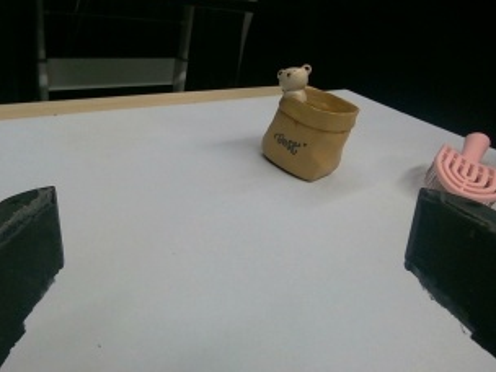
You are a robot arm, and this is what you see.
Query: open gripper how much for the small tan pouch in inches? A rough figure will do. Just the number.
Result: 3
Query: Work out how far the pink vented hairbrush is from the camera's viewpoint. Report lengths in inches. A rough figure will do. Just the number.
Result: 14
